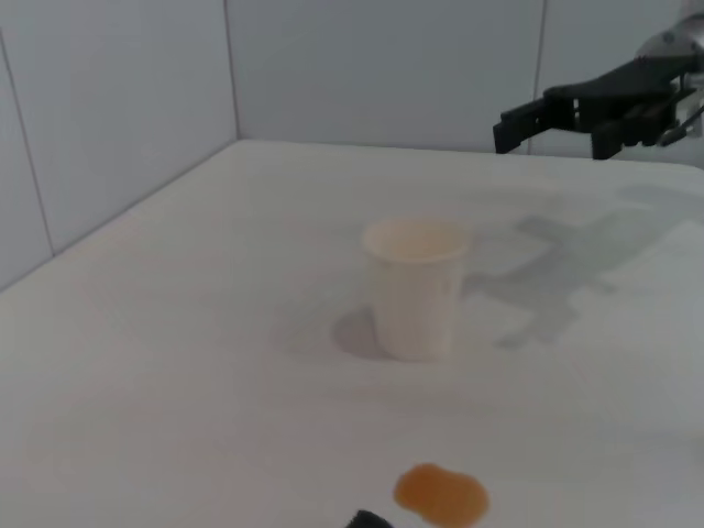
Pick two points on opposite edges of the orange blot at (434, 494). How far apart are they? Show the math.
Actual size ~ 4.6 cm
Opposite edges: (397, 483), (485, 511)
Size in the image = sqrt((485 - 397)**2 + (511 - 483)**2) = 92 px
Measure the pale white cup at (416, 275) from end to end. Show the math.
Actual size ~ 9.6 cm
Opposite edges: (416, 219), (416, 360)
Size in the image = 360 - 219 = 141 px
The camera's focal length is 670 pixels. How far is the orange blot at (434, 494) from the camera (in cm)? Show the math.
Distance from the camera = focal length * actual size / size in the image = 670 * 4.6 / 92 = 33.5 cm
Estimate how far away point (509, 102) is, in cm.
82.1
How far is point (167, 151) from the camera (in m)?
0.758
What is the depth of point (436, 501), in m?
0.342
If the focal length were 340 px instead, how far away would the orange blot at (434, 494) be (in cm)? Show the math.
Distance from the camera = focal length * actual size / size in the image = 340 * 4.6 / 92 = 17.0 cm
